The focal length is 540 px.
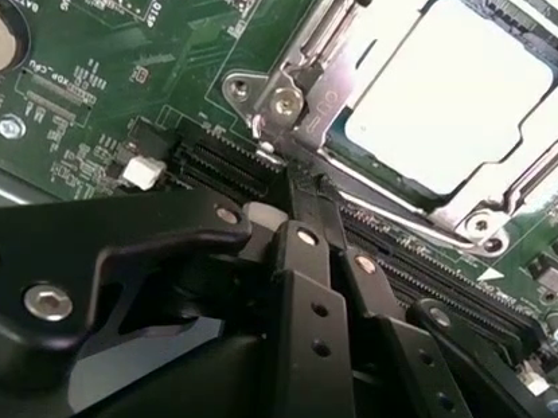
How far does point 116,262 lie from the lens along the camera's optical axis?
0.085 metres

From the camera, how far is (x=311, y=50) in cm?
13.7

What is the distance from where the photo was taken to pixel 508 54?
0.439ft

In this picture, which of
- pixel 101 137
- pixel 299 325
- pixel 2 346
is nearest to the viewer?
pixel 2 346

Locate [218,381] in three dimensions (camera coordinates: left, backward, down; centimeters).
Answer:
(0.9, -7.5, 2.5)

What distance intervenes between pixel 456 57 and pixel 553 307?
0.101m

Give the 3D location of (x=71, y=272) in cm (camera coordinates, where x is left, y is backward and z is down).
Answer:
(3.0, -7.6, 0.9)

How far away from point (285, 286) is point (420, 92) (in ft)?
0.238

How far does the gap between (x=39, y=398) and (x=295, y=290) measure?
0.044 m

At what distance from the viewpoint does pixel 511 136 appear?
0.147m

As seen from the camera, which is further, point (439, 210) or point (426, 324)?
point (439, 210)

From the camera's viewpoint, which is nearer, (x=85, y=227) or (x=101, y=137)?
(x=85, y=227)

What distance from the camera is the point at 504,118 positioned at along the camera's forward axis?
0.471ft

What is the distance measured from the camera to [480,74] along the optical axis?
5.38 inches

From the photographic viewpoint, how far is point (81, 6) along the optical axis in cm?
14.0

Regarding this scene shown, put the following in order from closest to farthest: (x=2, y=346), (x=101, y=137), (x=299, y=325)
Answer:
1. (x=2, y=346)
2. (x=299, y=325)
3. (x=101, y=137)

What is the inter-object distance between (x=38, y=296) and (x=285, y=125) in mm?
93

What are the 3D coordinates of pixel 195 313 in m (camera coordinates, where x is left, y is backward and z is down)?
(0.017, -0.108, 0.021)

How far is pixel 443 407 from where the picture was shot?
0.266 feet

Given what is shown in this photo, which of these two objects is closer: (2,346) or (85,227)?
(2,346)

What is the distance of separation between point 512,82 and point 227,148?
7.8 cm

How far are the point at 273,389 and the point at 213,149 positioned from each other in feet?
0.314

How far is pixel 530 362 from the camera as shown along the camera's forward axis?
7.09 inches
